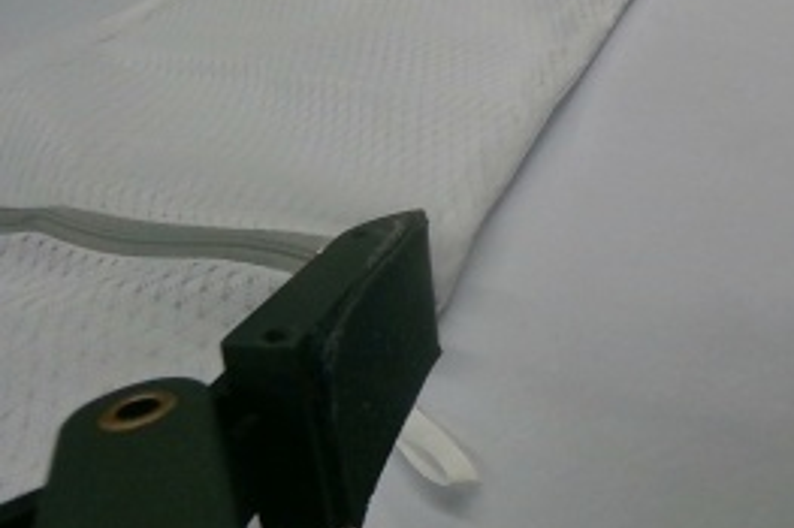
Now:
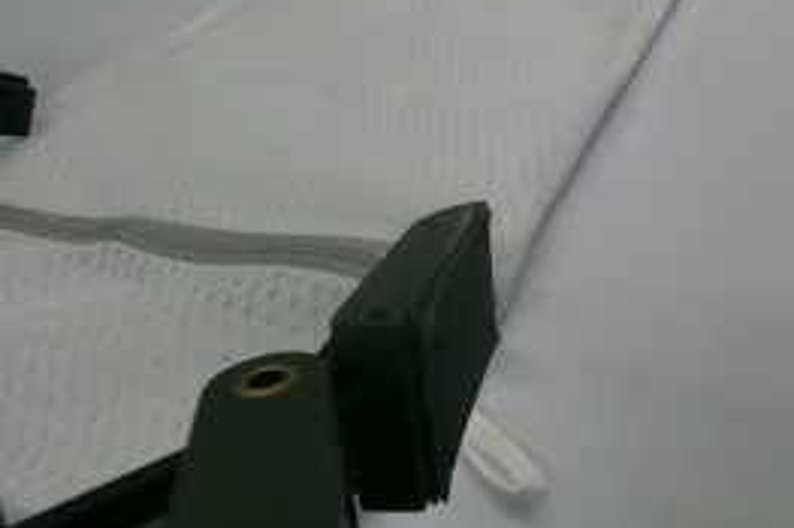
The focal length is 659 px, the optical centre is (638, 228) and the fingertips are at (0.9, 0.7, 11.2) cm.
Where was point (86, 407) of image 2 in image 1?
[2, 402]
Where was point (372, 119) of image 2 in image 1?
[316, 113]
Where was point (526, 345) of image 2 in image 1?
[465, 342]
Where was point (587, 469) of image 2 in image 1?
[522, 462]
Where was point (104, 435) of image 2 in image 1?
[18, 432]
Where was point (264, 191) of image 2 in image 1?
[199, 183]
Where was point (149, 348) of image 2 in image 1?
[70, 342]
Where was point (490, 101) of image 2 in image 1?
[437, 99]
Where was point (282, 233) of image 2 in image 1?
[217, 227]
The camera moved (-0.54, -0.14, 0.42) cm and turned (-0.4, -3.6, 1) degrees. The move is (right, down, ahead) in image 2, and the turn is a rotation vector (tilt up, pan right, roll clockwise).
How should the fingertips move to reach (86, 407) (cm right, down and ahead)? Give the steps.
In image 1: (2, 402)
Lens distortion: small
Corrected for the turn = (2, 402) rotated by (0.4, 3.6, -1) degrees = (81, 398)
Disparity in y = 398 - 407 = -9 px, too small to triangulate
Depth ~ 19.0 cm
Right of the camera ~ -16.1 cm
Down from the camera ~ 5.2 cm
Offset = (right, down, depth) - fingertips = (-16.1, 5.2, 19.0) - (0.9, 0.7, 11.2) = (-17.0, 4.5, 7.8) cm
Between the fingers? no
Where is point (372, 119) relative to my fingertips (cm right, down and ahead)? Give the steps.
In image 1: (316, 113)
Lens distortion: small
Corrected for the turn = (316, 113) rotated by (0.4, 3.6, -1) degrees = (364, 117)
Disparity in x = 364 - 372 = -8 px, too small to triangulate
Depth ~ 28.9 cm
Right of the camera = (x - centre x) * depth / focal length = (372 - 638) * 28.9 / 659 = -11.7 cm
Down from the camera = (y - centre y) * depth / focal length = (119 - 228) * 28.9 / 659 = -4.8 cm
Offset = (right, down, depth) - fingertips = (-11.7, -4.8, 28.9) - (0.9, 0.7, 11.2) = (-12.6, -5.5, 17.7) cm
Between the fingers? no
